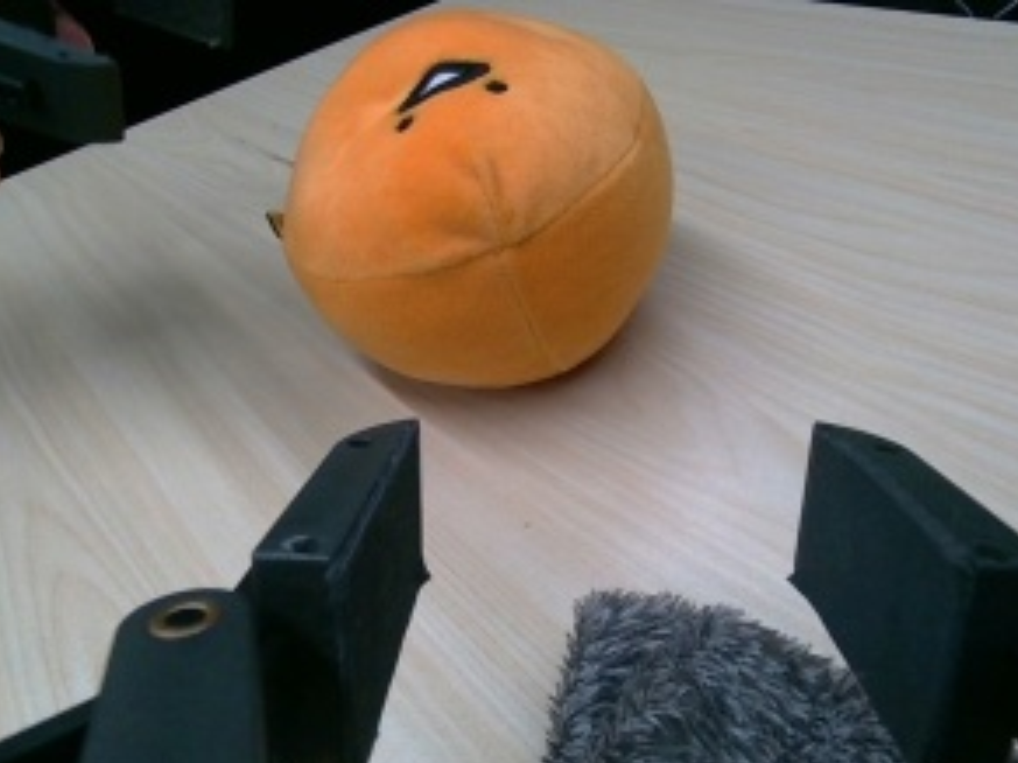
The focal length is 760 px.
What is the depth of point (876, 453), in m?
0.09
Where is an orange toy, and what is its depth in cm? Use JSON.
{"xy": [481, 201], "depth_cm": 19.4}
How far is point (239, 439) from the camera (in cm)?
26.8
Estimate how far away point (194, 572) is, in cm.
22.6
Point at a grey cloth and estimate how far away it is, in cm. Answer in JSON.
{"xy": [704, 733], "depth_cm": 14.3}
